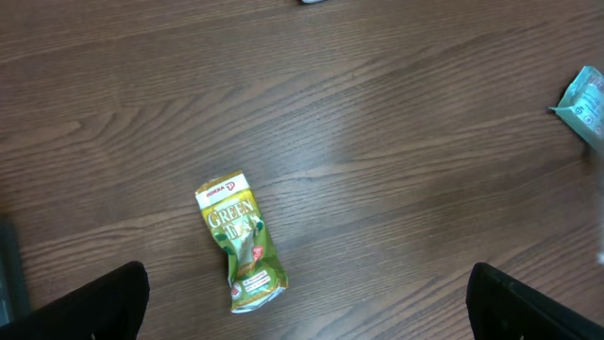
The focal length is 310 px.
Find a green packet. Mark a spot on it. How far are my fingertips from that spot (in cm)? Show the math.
Where the fingertips would meet: pixel (300, 279), depth ≈ 9.5 cm
Green packet: pixel (231, 213), depth ≈ 30.1 cm
Forward = object depth − fingertip depth = 30.1 − 9.5 = 20.6 cm
Right of the fingertips ≈ -6.9 cm
Down from the fingertips ≈ 0.8 cm
Distance = √(forward² + right² + down²) = √(20.6² + (-6.9)² + 0.8²) = 21.7 cm
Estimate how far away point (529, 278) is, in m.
0.379
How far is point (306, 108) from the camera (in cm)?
37.4
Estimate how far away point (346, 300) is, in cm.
34.7
